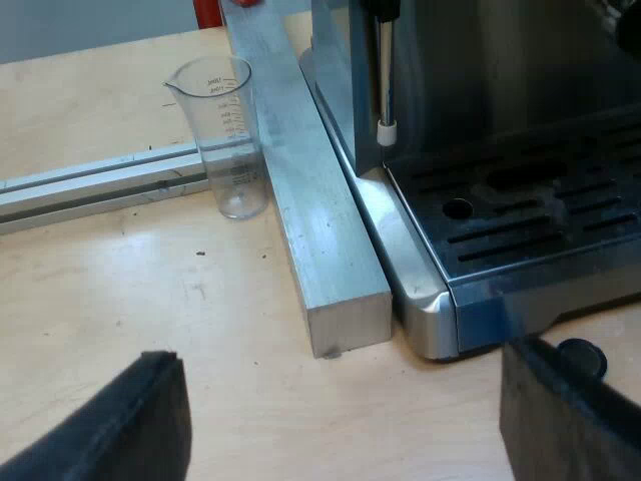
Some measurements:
Input: Please identify which of pixel (623, 282) and pixel (348, 126) is nearest the camera.
Output: pixel (623, 282)
Input: closer to camera: pixel (283, 120) or pixel (371, 315)?
Output: pixel (371, 315)
Input: please estimate depth for pixel (196, 340)
Measure in meters.
Output: 0.399
Input: Report the point-to-point distance between pixel (623, 282) and pixel (283, 120). Measure in meters.
Output: 0.265
Input: Next, the distance between pixel (196, 340) and pixel (365, 259). Measure in meters.
Output: 0.125
Input: How far off is pixel (229, 313) from whoever took this picture, in meters?
Output: 0.412
Input: How much distance separates the camera from pixel (365, 259), in meters?
Output: 0.369
Input: How distant is pixel (371, 315) from pixel (348, 126), in meters?
Output: 0.138
